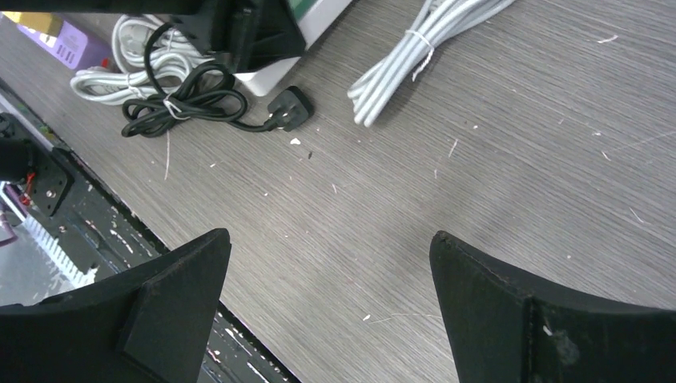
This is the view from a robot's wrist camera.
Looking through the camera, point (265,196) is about 36 cm away.
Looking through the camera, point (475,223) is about 29 cm away.
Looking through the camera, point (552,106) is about 27 cm away.
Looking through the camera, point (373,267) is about 32 cm away.
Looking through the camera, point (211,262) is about 13 cm away.
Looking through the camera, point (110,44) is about 46 cm away.
